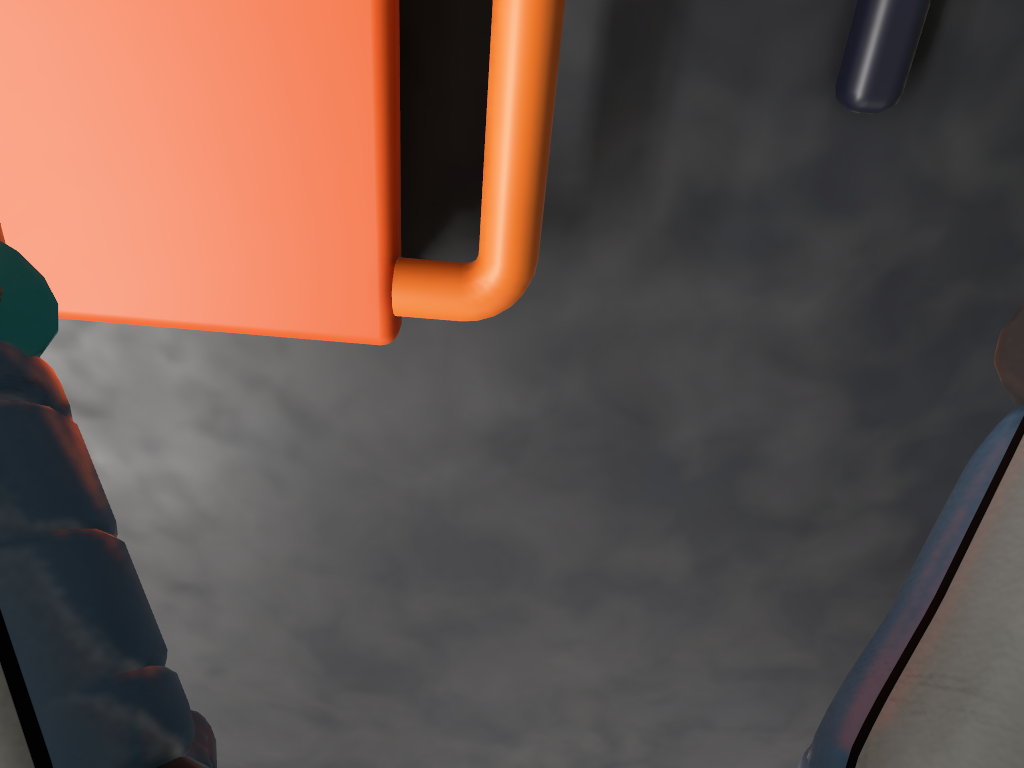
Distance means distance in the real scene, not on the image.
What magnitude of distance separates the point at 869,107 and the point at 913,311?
0.258 ft

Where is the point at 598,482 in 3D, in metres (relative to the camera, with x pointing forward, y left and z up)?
(0.279, -0.034, -0.039)

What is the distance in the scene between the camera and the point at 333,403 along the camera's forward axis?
0.26 metres

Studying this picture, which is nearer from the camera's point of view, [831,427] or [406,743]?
[831,427]

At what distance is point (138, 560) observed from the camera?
31.2 cm

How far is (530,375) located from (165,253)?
0.12 m

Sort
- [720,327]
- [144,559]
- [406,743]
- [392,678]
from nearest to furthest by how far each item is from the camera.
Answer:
1. [720,327]
2. [144,559]
3. [392,678]
4. [406,743]

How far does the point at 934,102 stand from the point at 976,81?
0.01m

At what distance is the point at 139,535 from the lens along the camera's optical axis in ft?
1.00

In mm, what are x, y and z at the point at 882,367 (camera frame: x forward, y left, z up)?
(247, -130, 6)

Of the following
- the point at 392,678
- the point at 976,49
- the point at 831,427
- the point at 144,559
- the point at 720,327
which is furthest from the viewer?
the point at 392,678

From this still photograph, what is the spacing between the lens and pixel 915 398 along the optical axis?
253 millimetres

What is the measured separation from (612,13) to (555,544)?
0.656 ft

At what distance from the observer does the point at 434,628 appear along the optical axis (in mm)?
330

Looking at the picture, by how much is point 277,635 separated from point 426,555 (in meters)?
0.09

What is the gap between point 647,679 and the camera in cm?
34.5

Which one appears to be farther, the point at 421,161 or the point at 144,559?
the point at 144,559

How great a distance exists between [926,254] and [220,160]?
0.21 meters

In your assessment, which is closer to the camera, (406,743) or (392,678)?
(392,678)

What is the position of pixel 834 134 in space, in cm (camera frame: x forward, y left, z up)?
(20.6, -9.4, 7.3)

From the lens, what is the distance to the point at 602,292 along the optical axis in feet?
0.77

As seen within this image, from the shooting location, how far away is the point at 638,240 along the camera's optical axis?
0.23 m

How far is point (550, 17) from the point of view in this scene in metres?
0.15
